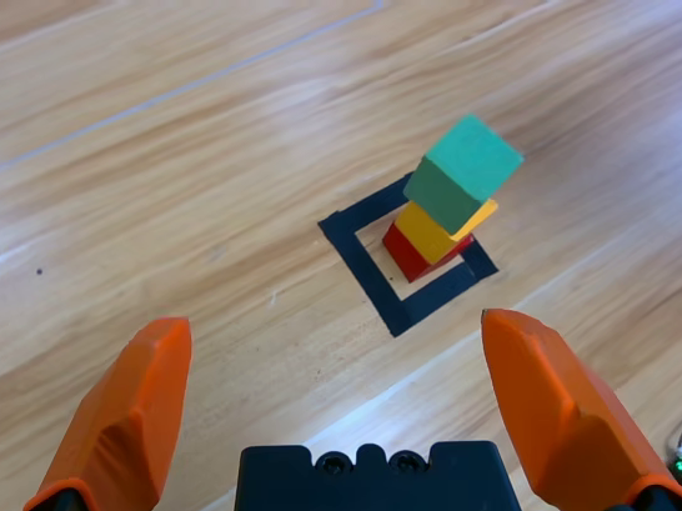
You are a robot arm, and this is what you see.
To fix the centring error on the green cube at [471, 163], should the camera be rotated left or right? right
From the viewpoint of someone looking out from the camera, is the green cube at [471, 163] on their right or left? right
